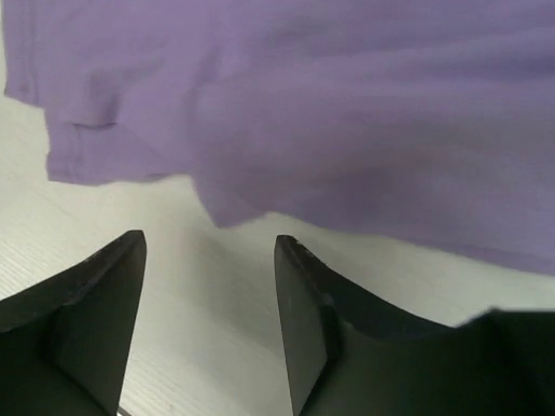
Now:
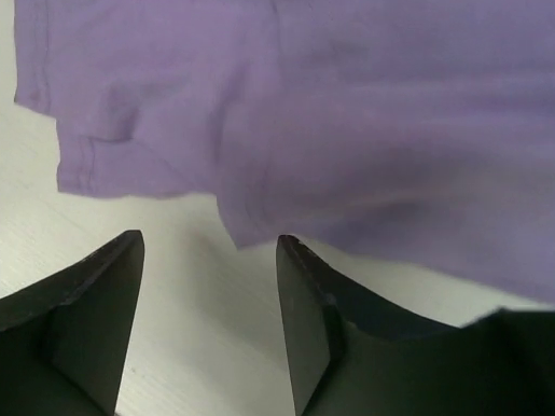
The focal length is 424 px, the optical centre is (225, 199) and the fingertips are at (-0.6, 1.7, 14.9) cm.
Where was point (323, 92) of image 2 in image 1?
[288, 68]
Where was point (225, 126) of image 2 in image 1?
[199, 107]
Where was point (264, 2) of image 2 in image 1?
out of view
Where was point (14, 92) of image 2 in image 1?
[4, 85]
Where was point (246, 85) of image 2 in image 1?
[217, 66]
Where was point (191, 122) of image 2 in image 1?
[168, 105]
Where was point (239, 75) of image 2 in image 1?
[210, 57]
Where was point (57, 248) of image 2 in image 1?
[53, 239]
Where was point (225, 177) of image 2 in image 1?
[203, 157]
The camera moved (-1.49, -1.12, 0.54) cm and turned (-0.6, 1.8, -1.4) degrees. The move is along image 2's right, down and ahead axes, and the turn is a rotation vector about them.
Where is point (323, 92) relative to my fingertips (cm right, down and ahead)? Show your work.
In image 1: (288, 68)
Lens distortion: small
Corrected for the turn = (288, 68) rotated by (0.6, -1.8, 1.4) degrees = (278, 65)
Shift in x = 278 - 323 = -45 px
Pixels from centre = 278 - 225 = 53 px
Depth = (focal length * move right - pixels from centre * move ahead) / shift = (424 * (-1.49) - 53 * 0.54) / (-45) = (-631.76 - 28.62) / (-45) = -660.38 / (-45) = 14.7 cm
Right of the camera = (x - centre x) * depth / focal length = (323 - 225) * 14.7 / 424 = 3.4 cm
Down from the camera = (y - centre y) * depth / focal length = (92 - 199) * 14.7 / 424 = -3.7 cm
From the fingertips = (right, down, depth) - fingertips = (3.4, -3.7, 14.7) - (-0.6, 1.7, 14.9) = (4.0, -5.4, -0.2) cm
Between the fingers? no
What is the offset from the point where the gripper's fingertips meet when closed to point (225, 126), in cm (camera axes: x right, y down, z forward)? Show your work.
In image 1: (199, 107)
Lens distortion: small
Corrected for the turn = (199, 107) rotated by (0.6, -1.8, 1.4) degrees = (188, 101)
Shift in x = 188 - 225 = -37 px
Pixels from centre = 188 - 225 = -37 px
Depth = (focal length * move right - pixels from centre * move ahead) / shift = (424 * (-1.49) - (-37) * 0.54) / (-37) = (-631.76 - (-19.98)) / (-37) = -611.78 / (-37) = 16.5 cm
Right of the camera = (x - centre x) * depth / focal length = (225 - 225) * 16.5 / 424 = 0.0 cm
Down from the camera = (y - centre y) * depth / focal length = (126 - 199) * 16.5 / 424 = -2.8 cm
From the fingertips = (right, down, depth) - fingertips = (0.0, -2.8, 16.5) - (-0.6, 1.7, 14.9) = (0.6, -4.5, 1.6) cm
Between the fingers? no
